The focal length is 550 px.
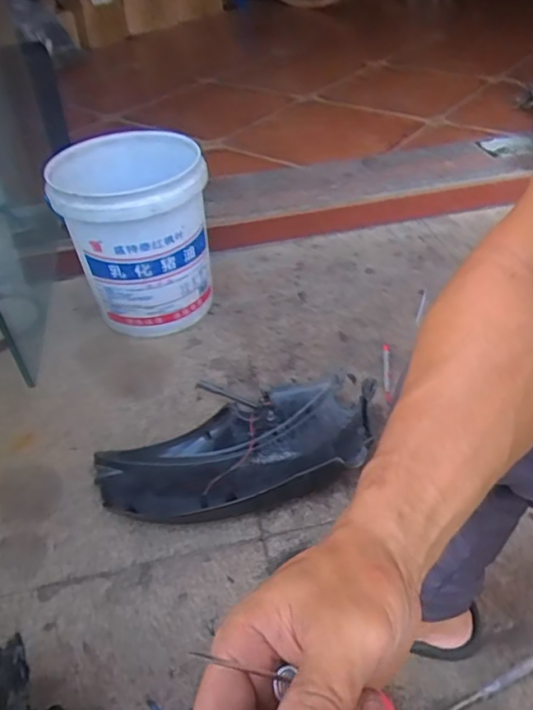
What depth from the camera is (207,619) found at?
0.72m

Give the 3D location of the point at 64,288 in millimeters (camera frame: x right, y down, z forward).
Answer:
(-460, -153, 1259)

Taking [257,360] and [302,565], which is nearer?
[302,565]

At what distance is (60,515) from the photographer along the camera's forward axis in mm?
838

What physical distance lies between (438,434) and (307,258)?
1.05 metres

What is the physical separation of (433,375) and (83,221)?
2.557 feet

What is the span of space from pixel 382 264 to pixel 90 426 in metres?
0.71

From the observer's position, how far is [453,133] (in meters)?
1.58

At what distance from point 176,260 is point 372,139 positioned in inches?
32.61

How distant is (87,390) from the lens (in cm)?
100.7

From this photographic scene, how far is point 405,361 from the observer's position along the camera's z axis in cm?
107.3

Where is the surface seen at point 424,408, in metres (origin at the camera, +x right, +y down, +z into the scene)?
(0.085, 0.028, 0.297)

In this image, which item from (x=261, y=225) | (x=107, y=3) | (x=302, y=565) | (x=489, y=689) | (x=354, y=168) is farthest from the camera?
(x=107, y=3)

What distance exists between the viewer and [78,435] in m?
0.94

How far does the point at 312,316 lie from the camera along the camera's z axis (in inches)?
45.42

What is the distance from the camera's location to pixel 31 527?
32.52 inches

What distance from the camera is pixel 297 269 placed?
127.8 centimetres

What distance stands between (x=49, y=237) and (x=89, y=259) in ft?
0.95

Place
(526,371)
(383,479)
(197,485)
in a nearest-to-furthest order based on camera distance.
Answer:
1. (383,479)
2. (526,371)
3. (197,485)

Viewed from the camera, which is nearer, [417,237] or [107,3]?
[417,237]

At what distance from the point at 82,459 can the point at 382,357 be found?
0.57 m

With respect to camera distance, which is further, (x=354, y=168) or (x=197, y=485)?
(x=354, y=168)

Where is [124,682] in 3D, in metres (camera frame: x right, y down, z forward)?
(-0.172, 0.397, 0.669)
